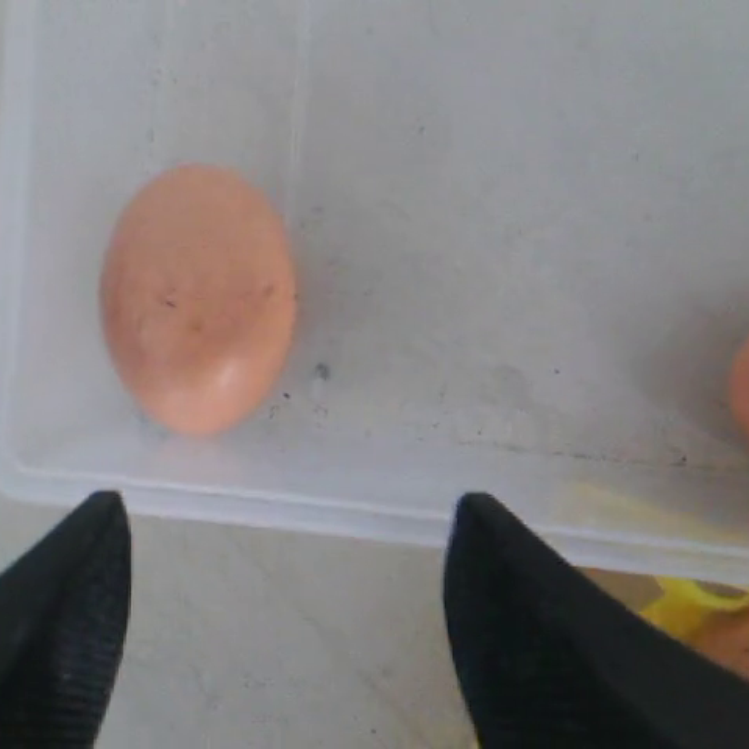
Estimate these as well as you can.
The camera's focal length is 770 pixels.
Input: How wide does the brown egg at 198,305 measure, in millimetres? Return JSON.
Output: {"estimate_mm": 39}
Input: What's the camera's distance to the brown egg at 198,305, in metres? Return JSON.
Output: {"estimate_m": 0.149}
